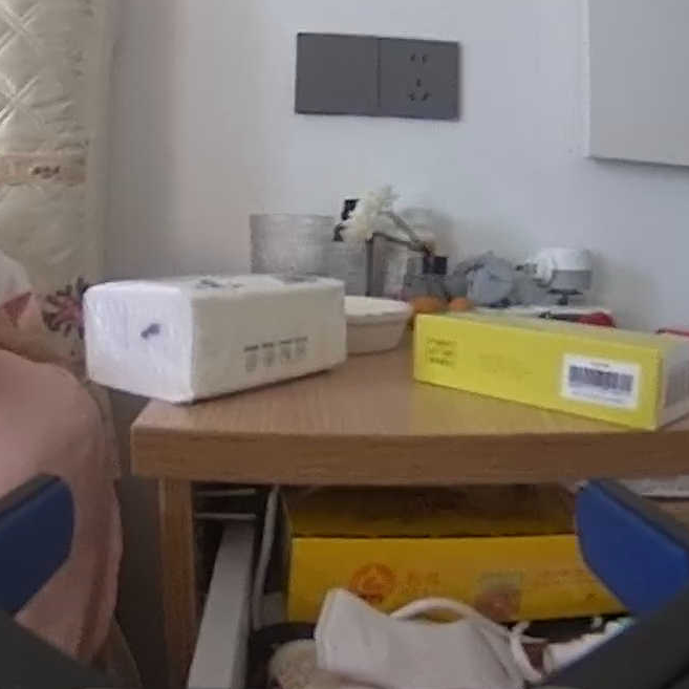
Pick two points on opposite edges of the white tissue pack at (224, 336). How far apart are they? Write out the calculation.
Real size ≈ 15.8 cm
Endpoints: (86, 345), (345, 330)
Apparent size = √((345 − 86)² + (345 − 330)²) = 259 px
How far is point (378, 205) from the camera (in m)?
0.703
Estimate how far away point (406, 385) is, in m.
0.457
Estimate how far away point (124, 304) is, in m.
0.409
